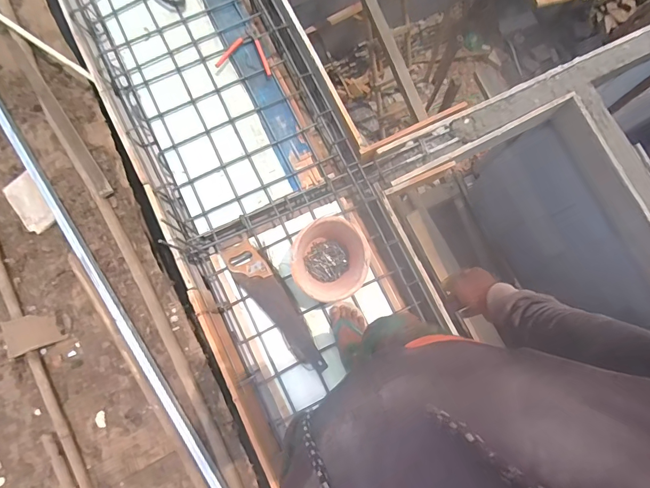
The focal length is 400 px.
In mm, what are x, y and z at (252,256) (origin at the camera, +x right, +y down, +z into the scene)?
(-253, 42, 1416)

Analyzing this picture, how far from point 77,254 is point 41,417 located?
0.704 metres

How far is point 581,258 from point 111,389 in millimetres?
2260

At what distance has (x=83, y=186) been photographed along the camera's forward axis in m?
1.949

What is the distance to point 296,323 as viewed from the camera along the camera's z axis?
1.370 m

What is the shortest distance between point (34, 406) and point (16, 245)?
0.735 meters

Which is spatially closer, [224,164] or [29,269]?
[224,164]

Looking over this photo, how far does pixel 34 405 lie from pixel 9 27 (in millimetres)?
1791

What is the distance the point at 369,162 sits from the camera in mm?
1483

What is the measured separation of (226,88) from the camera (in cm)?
158.5

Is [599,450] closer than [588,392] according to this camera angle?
Yes

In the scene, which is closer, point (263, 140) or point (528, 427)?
point (528, 427)

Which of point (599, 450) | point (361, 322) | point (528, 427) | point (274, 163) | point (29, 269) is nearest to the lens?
point (599, 450)

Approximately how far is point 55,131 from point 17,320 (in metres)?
0.893

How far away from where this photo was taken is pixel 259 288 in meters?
1.390

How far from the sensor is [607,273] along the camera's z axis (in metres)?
1.759

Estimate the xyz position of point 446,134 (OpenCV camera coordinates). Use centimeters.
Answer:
(45.7, -41.0, 147.5)

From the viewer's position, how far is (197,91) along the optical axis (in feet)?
5.208

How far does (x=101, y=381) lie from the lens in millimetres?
1816

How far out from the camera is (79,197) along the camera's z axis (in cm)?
193.7

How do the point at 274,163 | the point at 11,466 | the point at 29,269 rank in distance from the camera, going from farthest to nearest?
the point at 29,269
the point at 11,466
the point at 274,163

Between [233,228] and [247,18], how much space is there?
34.57 inches

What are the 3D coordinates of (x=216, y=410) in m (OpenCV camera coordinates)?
(-0.466, 0.724, 1.753)
